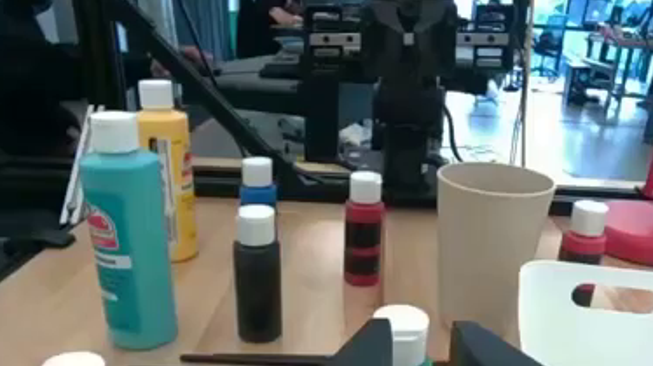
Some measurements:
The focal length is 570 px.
With only rightward moves allowed in the camera's view, which of the blue bottle seen at (123, 189) or the beige cup seen at (494, 196) should be moved to close the gap between them?
the blue bottle
Which statement about distance from the camera is false: the beige cup seen at (494, 196) is nearer or the teal paint bottle seen at (409, 319) is nearer?
the beige cup is nearer
If you push the beige cup seen at (494, 196) sideways from its left side, as seen from the camera, does it move away from the gripper or toward the gripper?
away from the gripper
From the camera's view, the space between the blue bottle seen at (123, 189) and the black bottle seen at (254, 246) lies on which side of the black bottle seen at (254, 246), right or left?
left
